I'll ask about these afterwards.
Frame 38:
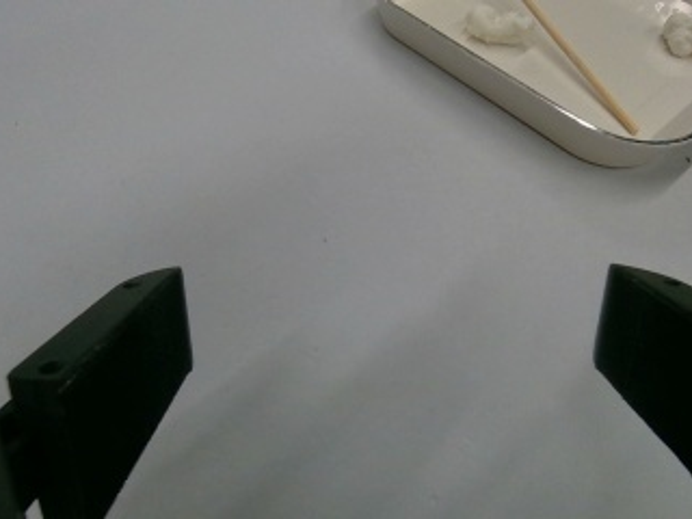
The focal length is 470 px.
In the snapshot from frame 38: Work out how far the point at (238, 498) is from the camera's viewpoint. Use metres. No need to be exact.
0.11
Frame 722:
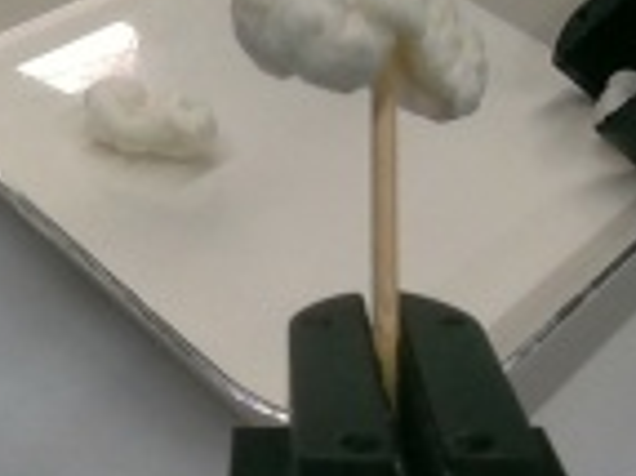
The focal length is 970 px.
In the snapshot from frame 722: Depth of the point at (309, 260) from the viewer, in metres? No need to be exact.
0.19
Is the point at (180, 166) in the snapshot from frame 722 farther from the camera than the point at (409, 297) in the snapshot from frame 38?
Yes.
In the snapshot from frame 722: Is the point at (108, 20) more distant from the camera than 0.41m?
No.
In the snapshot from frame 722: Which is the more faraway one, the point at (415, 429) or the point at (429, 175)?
point at (429, 175)
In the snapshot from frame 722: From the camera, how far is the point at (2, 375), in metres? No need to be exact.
0.16
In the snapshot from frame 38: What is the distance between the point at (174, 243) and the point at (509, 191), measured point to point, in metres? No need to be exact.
0.11
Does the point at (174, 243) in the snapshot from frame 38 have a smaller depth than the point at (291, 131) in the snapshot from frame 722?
Yes.
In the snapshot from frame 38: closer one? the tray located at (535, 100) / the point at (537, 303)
point at (537, 303)
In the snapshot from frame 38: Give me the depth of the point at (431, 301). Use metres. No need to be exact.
0.14
